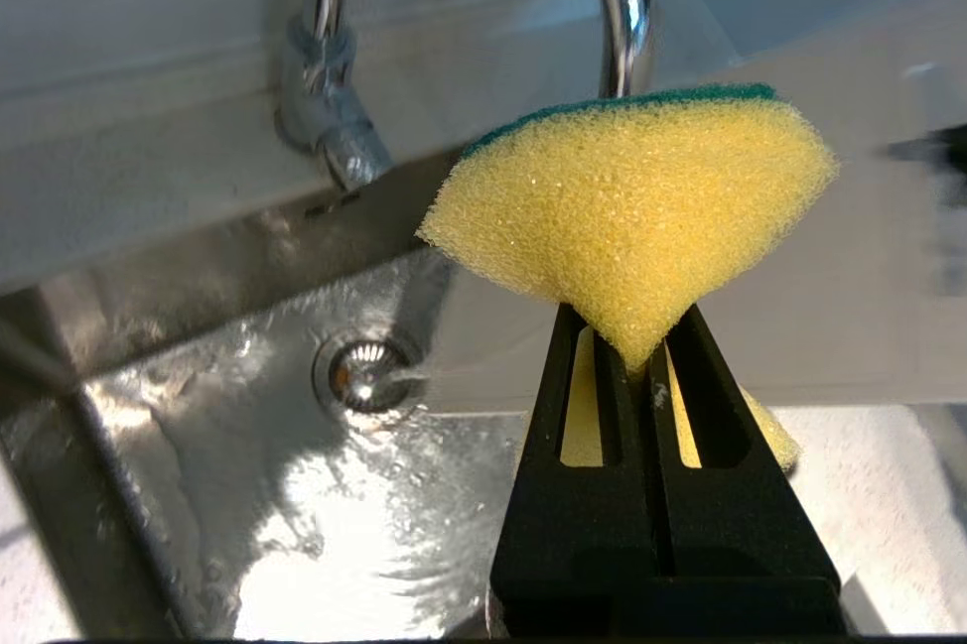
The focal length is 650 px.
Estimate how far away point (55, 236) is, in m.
0.404
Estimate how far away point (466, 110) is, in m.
0.527
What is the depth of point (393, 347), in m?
0.662
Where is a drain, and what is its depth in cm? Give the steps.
Pixel: (364, 382)
Edges: (363, 413), (368, 340)
Apparent size = √((368 - 363)² + (413 - 340)²) = 73 px
Actual size ≈ 7.3 cm
Depth = focal length × actual size / apparent size = 650 × 7.3 / 73 = 65.0 cm
